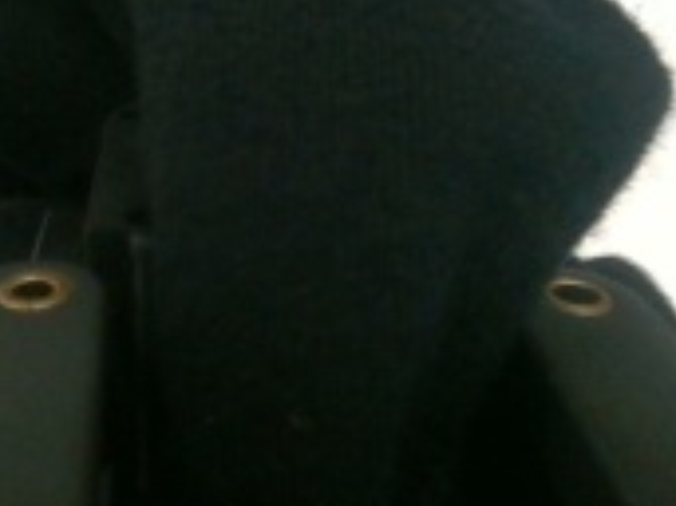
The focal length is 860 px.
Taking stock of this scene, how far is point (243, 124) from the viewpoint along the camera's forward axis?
7.5cm

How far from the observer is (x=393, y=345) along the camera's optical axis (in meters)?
0.07

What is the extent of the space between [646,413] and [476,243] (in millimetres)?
19

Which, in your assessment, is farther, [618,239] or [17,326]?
[618,239]

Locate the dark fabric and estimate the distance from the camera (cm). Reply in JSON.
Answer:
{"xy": [345, 168], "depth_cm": 7.3}

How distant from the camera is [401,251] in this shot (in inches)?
2.89

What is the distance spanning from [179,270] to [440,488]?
3.0 centimetres

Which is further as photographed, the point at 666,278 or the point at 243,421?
the point at 666,278

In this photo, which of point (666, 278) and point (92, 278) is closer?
point (92, 278)

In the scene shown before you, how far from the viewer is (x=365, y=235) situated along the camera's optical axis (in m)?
0.07

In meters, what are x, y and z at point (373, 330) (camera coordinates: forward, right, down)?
(0.072, 0.003, 0.006)

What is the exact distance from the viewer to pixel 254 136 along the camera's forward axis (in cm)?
7.4

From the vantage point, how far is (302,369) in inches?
2.81

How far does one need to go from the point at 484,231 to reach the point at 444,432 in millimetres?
18

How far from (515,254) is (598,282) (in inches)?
0.61

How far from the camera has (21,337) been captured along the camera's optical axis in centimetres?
7.1

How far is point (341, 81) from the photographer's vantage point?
7.5cm

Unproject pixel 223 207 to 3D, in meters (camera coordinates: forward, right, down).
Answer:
(0.074, -0.010, -0.004)
